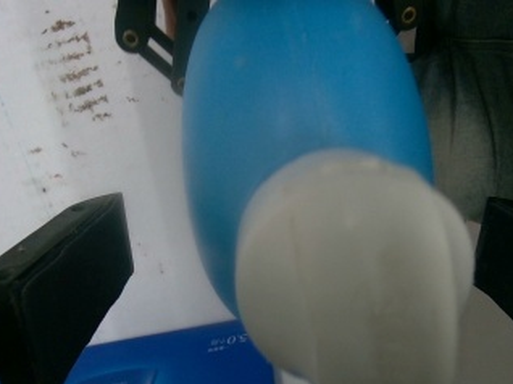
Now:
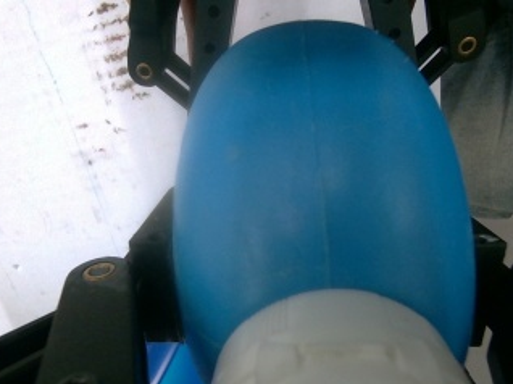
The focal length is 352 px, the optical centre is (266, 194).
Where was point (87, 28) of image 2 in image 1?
[41, 46]
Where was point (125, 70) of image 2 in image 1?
[83, 89]
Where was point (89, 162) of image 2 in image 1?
[43, 189]
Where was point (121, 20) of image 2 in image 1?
[79, 38]
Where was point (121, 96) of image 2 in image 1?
[80, 117]
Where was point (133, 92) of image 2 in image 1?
[93, 113]
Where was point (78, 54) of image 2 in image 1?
[30, 73]
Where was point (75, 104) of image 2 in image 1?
[26, 127]
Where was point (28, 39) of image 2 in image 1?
out of view
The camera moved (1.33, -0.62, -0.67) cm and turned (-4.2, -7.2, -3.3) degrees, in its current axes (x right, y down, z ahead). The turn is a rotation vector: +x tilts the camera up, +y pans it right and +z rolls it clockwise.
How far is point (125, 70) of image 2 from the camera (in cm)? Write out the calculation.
In image 1: (83, 89)
Lens distortion: small
Corrected for the turn = (83, 89) rotated by (4.2, 7.2, 3.3) degrees = (139, 58)
Parallax in x = 139 - 125 = 14 px
Pixels from centre = 139 - 266 = -127 px
Depth = (focal length * move right - pixels from centre * move ahead) / parallax = (352 * 1.33 - (-127) * (-0.67)) / 14 = (468.16 - 85.09) / 14 = 383.07 / 14 = 27.4 cm
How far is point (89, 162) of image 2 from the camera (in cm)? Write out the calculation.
In image 1: (43, 189)
Lens distortion: small
Corrected for the turn = (43, 189) rotated by (4.2, 7.2, 3.3) degrees = (101, 153)
Parallax in x = 101 - 89 = 12 px
Pixels from centre = 101 - 266 = -165 px
Depth = (focal length * move right - pixels from centre * move ahead) / parallax = (352 * 1.33 - (-165) * (-0.67)) / 12 = (468.16 - 110.55) / 12 = 357.61 / 12 = 29.8 cm
